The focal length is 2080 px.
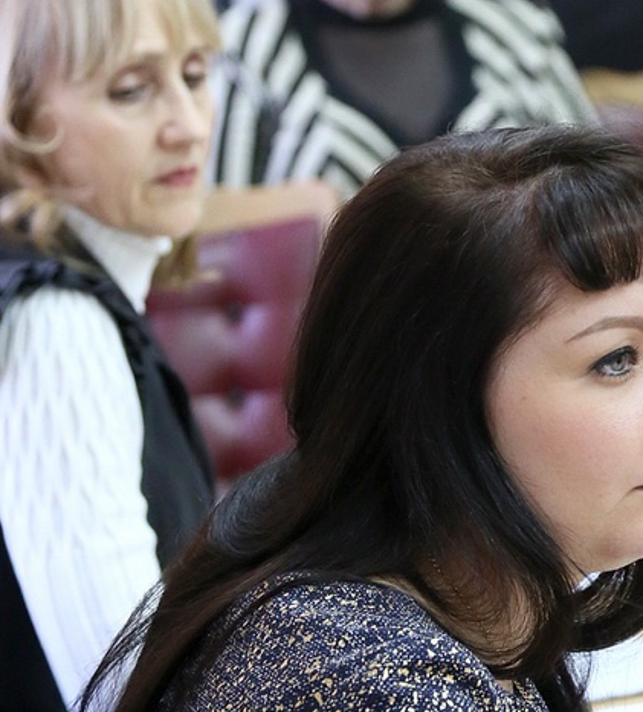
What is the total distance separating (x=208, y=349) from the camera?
8.96 ft

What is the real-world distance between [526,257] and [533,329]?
42 mm

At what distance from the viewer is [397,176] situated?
1.24 metres

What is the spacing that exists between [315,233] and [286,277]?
0.25 ft

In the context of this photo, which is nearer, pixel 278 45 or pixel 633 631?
pixel 633 631

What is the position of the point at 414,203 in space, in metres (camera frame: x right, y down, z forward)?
(0.05, -0.09, 1.22)

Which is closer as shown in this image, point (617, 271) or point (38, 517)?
point (617, 271)

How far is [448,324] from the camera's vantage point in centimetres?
119

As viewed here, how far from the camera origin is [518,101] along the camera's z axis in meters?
3.51

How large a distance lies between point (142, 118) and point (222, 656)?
3.53 feet

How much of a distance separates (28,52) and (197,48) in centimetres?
19

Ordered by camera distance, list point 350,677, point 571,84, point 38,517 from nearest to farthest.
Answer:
point 350,677 → point 38,517 → point 571,84

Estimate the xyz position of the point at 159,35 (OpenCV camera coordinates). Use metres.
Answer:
(-0.17, -0.33, 2.15)

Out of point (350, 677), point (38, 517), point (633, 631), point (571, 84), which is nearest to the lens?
point (350, 677)

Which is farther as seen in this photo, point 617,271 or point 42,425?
point 42,425

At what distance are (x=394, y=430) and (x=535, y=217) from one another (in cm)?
15

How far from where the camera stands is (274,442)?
2.74 m

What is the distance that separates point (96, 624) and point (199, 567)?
1.93 ft

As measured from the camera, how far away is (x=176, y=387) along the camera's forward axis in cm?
209

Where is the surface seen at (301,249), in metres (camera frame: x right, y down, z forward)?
(-0.03, -0.14, 2.74)

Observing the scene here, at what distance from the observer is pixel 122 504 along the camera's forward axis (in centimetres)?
190

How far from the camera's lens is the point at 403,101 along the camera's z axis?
354cm

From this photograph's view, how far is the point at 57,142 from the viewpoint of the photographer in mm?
2105
